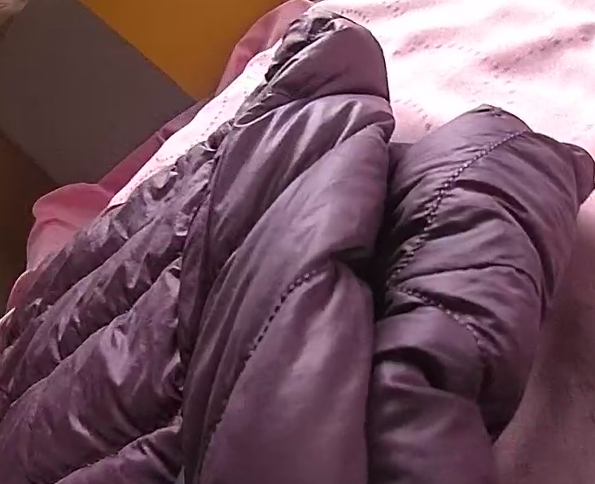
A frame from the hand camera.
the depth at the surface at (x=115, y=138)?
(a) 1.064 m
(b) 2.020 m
(a) 1.064 m
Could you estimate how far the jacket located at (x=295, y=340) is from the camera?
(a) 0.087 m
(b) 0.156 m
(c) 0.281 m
(a) 0.087 m
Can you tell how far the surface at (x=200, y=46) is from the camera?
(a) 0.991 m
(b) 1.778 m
(a) 0.991 m
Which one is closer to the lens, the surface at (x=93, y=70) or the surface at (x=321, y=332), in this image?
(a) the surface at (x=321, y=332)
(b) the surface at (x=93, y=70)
(a) the surface at (x=321, y=332)
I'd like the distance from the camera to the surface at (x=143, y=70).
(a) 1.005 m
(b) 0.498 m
(a) 1.005 m
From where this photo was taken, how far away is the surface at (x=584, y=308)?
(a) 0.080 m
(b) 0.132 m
(b) 0.132 m
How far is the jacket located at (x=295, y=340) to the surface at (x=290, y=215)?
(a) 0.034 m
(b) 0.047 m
(a) 0.034 m
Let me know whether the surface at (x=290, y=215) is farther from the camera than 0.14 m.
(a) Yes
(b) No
(b) No
